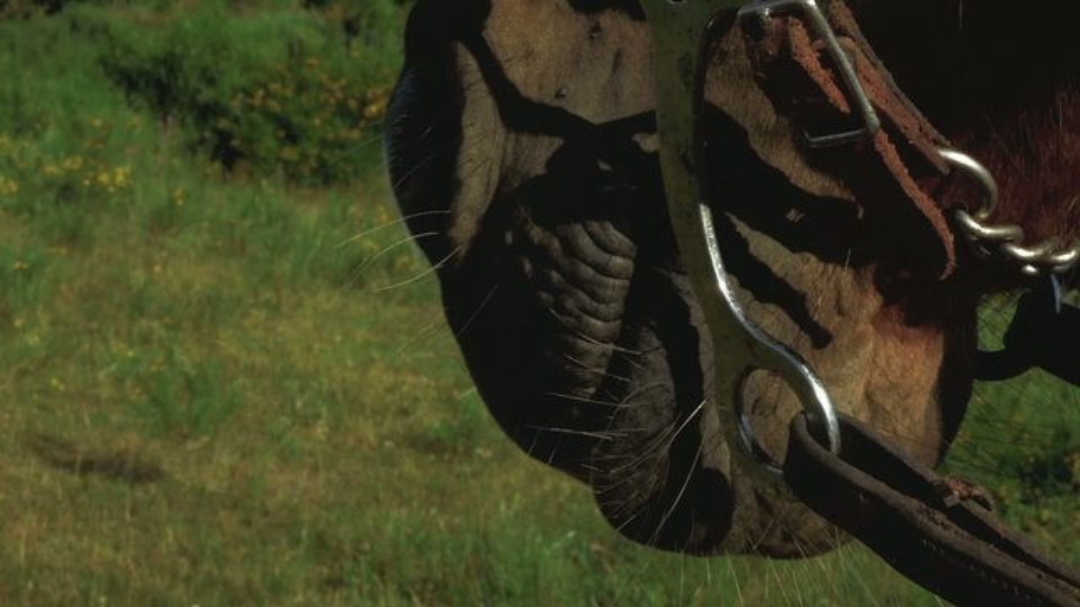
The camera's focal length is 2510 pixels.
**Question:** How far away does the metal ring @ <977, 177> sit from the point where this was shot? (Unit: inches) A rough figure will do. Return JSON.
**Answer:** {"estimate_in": 31}

